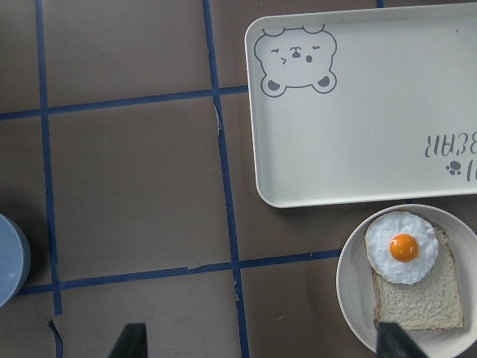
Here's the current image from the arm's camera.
**Question:** If this photo were cropped to just its left half, would most of the egg at (401, 244) survive the crop?
**Answer:** no

**Question:** Is the egg at (401, 244) less or more of a hazard to an arm working on the right side of the view than to one on the left?
**Answer:** more

